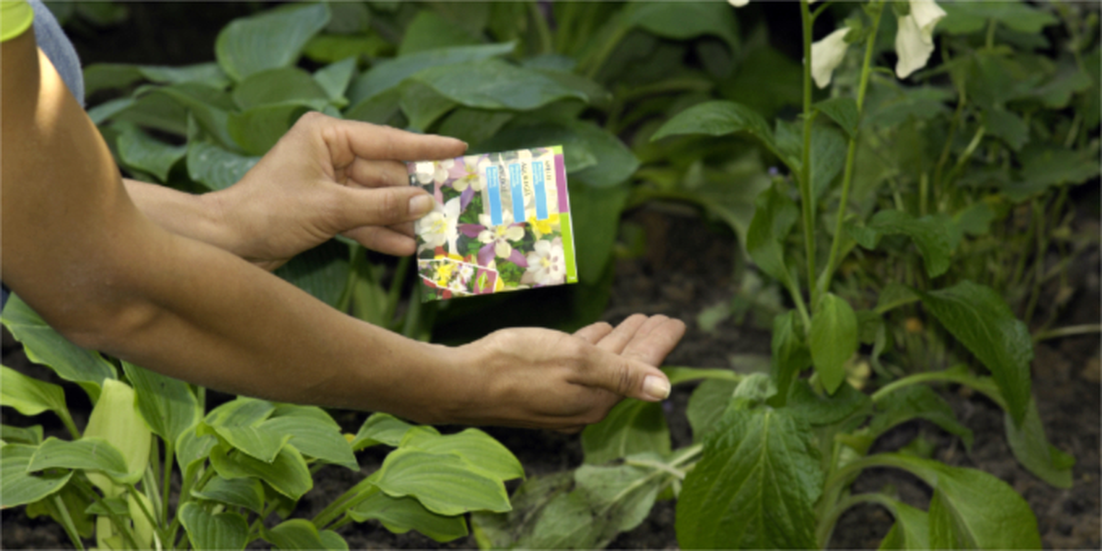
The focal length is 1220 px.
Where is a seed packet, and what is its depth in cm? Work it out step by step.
Pixel: (495, 224)
Endpoints: (417, 252), (568, 196)
Span in pixels = sqrt((568 - 417)^2 + (252 - 196)^2) = 161 px
Actual span ≈ 9.3 cm
Distance = focal length * actual span / span in pixels = 1220 * 9.3 / 161 = 70.5 cm
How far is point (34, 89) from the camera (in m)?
0.511
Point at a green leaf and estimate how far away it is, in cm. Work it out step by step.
Pixel: (417, 65)
Endpoints: (349, 89), (512, 42)
Span in pixels = sqrt((512 - 349)^2 + (89 - 42)^2) = 170 px
Actual span ≈ 13.7 cm
Distance = focal length * actual span / span in pixels = 1220 * 13.7 / 170 = 98.3 cm
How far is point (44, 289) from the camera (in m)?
0.524
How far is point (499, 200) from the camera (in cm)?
70.3
